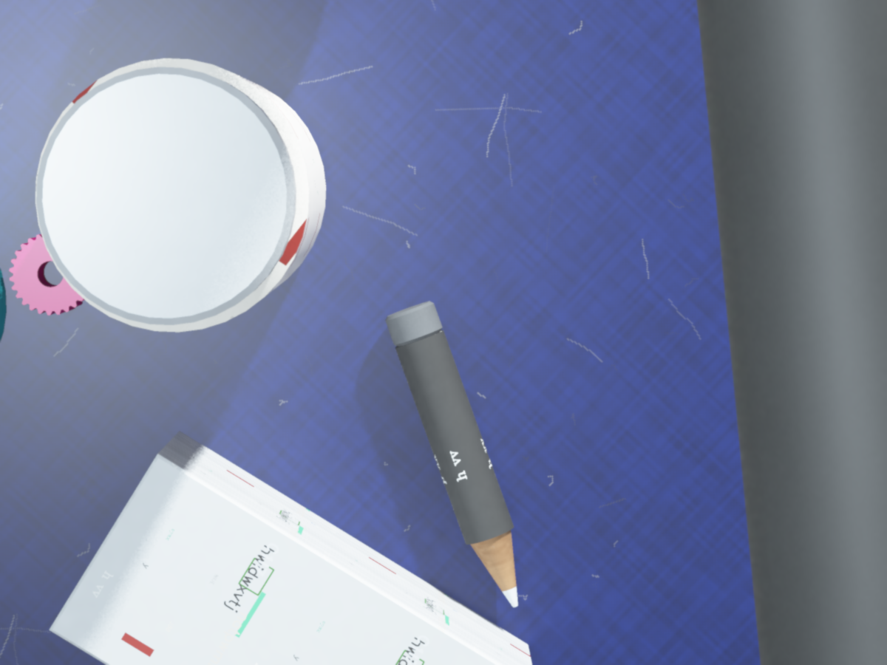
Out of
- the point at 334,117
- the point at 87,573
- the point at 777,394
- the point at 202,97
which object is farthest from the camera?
the point at 334,117

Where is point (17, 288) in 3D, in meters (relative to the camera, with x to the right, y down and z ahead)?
(-0.135, -0.014, 0.813)

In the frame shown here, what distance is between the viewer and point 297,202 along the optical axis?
0.702 m

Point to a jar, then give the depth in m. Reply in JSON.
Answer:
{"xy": [178, 194], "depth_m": 0.685}

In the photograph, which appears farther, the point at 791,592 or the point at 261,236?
the point at 261,236

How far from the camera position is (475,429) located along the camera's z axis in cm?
81.9

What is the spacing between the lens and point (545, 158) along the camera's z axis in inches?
32.52

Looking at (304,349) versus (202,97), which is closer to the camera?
(202,97)

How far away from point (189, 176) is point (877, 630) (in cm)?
32.2

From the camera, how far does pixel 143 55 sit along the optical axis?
823mm

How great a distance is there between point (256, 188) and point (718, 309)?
203 millimetres

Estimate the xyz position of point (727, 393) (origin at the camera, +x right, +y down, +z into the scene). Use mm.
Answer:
(92, 20, 831)

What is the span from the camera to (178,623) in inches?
30.18

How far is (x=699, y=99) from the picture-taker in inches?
32.48

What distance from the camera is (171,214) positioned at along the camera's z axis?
0.685 metres

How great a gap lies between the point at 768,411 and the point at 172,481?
37.2 cm

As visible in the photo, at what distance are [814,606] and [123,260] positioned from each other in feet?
1.037

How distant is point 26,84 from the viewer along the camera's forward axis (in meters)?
0.823
